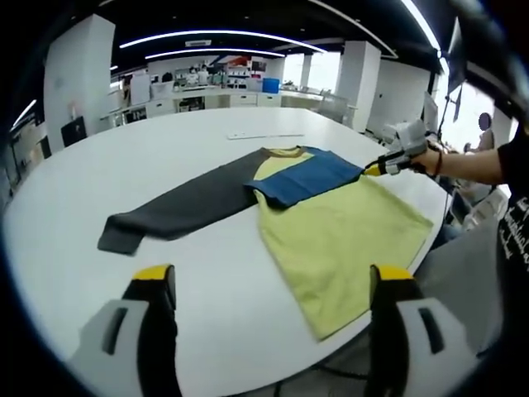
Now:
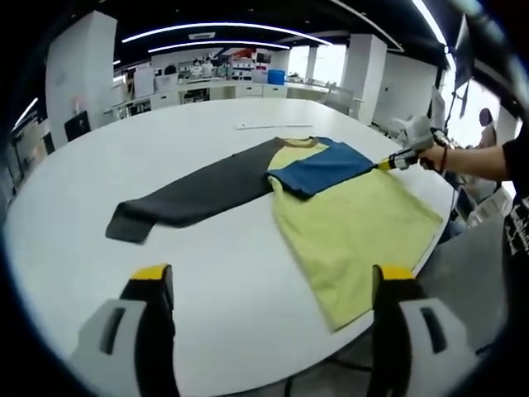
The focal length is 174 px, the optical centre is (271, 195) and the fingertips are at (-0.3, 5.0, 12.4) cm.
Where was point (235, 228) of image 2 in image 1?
[220, 240]
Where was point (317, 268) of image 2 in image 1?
[301, 279]
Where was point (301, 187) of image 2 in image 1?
[278, 197]
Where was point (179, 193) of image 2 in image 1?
[168, 206]
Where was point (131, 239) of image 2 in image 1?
[122, 251]
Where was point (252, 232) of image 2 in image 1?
[236, 244]
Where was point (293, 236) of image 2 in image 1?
[276, 248]
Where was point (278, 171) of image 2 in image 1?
[259, 182]
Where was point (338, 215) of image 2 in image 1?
[322, 225]
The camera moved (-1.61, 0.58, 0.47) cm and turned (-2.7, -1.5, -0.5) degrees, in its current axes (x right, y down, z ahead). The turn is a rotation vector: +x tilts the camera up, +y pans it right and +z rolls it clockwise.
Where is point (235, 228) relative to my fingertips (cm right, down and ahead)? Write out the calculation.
Same point in image 1: (220, 240)
Lens distortion: too large to triangulate
Depth ≈ 23.5 cm
Right of the camera ≈ -5.0 cm
Down from the camera ≈ 4.7 cm
Offset = (right, down, depth) - fingertips = (-5.0, 4.7, 23.5) - (-0.3, 5.0, 12.4) = (-4.7, -0.3, 11.1) cm
Would closing now pinch that exact spot? no
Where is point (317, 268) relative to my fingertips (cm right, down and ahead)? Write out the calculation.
Same point in image 1: (301, 279)
Lens distortion: too large to triangulate
Depth ≈ 19.4 cm
Right of the camera ≈ 5.7 cm
Down from the camera ≈ 8.9 cm
Offset = (right, down, depth) - fingertips = (5.7, 8.9, 19.4) - (-0.3, 5.0, 12.4) = (6.0, 3.9, 7.0) cm
Would closing now pinch that exact spot? no
